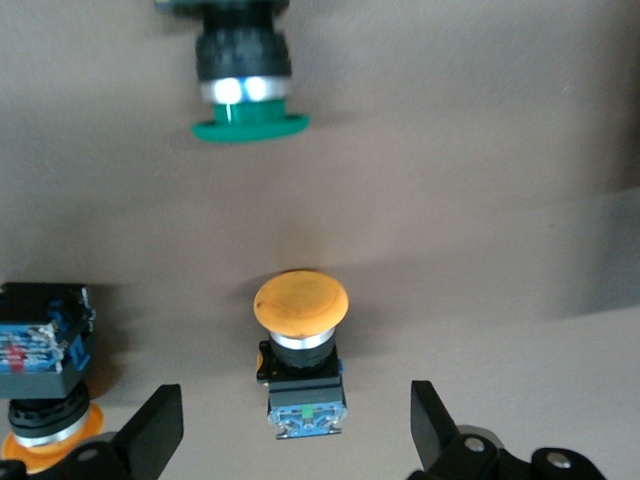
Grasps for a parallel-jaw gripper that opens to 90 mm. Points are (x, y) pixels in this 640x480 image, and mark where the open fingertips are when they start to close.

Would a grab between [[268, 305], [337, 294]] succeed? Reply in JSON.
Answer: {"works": false, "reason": "too_narrow"}

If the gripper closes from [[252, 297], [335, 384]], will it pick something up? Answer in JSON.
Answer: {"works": false, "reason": "too_narrow"}

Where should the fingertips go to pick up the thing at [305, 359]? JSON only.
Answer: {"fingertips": [[235, 349], [358, 340]]}

